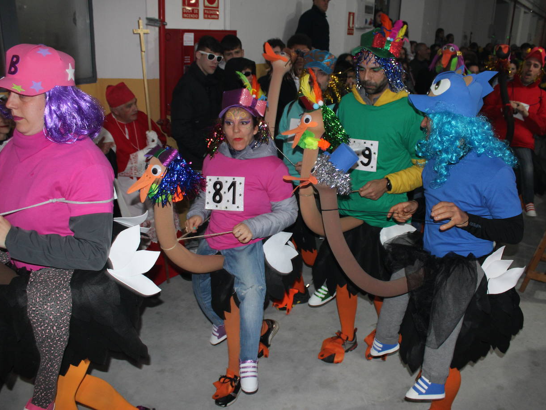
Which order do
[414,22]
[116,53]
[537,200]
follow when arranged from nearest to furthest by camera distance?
1. [116,53]
2. [537,200]
3. [414,22]

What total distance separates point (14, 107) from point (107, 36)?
2.93 m

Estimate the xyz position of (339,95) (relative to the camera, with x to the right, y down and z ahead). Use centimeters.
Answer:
(53, -87, 372)

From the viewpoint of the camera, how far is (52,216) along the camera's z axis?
1817 mm

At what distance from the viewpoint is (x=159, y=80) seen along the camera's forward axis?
4836 mm

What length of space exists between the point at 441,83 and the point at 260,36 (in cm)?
450

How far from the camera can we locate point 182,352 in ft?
9.86

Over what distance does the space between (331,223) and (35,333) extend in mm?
1363

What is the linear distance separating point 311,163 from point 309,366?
4.41 feet

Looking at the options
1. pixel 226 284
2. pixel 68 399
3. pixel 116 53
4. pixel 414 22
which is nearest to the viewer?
pixel 68 399

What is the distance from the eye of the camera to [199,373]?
111 inches

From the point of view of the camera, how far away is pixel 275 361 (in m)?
2.93

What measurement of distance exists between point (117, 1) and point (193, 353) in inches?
129

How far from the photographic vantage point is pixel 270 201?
2555mm

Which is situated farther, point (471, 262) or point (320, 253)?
point (320, 253)

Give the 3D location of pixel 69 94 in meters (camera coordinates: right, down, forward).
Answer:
(-0.78, -0.43, 1.84)

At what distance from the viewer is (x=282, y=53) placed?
325cm

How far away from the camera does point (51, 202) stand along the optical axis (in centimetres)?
179

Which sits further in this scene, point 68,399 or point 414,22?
point 414,22

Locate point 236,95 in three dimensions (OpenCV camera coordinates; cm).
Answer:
(-19, -57, 247)

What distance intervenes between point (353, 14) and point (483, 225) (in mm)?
7367

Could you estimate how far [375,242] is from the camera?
2.69m

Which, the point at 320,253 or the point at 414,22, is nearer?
the point at 320,253
